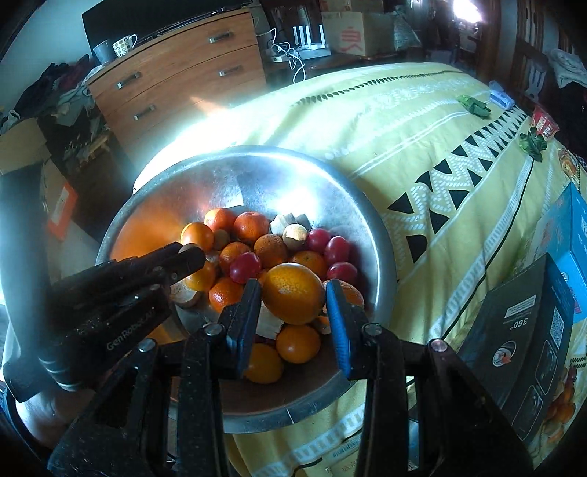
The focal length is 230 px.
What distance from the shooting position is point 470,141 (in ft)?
1.08

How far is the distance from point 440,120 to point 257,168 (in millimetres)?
427

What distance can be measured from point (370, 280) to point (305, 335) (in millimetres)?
70

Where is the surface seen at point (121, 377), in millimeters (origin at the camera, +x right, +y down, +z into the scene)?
(-56, 48, 48)

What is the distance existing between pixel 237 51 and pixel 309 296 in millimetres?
1083

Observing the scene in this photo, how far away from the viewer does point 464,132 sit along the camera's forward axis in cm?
34.6

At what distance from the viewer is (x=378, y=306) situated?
0.16 metres

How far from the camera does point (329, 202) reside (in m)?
0.23

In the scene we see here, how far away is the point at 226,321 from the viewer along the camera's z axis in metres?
0.09

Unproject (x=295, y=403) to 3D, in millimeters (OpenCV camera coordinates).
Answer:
(3, 110, 116)

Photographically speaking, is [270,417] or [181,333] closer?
[270,417]

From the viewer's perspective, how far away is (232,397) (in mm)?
138

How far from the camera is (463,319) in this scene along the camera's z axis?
0.592 ft

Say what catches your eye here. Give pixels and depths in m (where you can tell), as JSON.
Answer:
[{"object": "bedspread", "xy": [422, 125], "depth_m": 0.364}, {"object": "big metal bowl", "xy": [371, 228], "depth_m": 0.194}, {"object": "black box", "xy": [521, 330]}, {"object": "blue box", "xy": [565, 235]}]

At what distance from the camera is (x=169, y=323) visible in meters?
0.20

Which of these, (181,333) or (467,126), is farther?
(467,126)

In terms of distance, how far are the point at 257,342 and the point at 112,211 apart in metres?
1.20

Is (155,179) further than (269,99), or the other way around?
(269,99)
